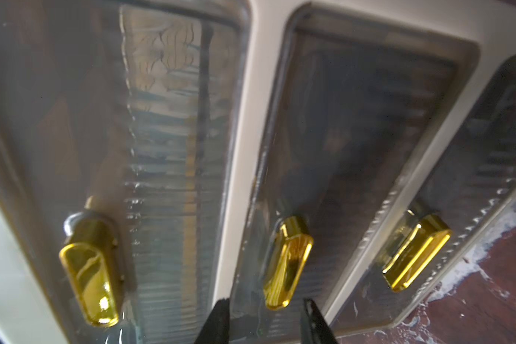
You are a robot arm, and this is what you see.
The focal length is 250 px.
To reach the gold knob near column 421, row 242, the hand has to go right.
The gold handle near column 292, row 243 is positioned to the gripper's right.
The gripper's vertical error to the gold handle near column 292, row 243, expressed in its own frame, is 17 mm up.
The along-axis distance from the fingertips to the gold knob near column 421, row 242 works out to 35 mm.
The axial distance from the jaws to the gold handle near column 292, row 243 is 16 mm.
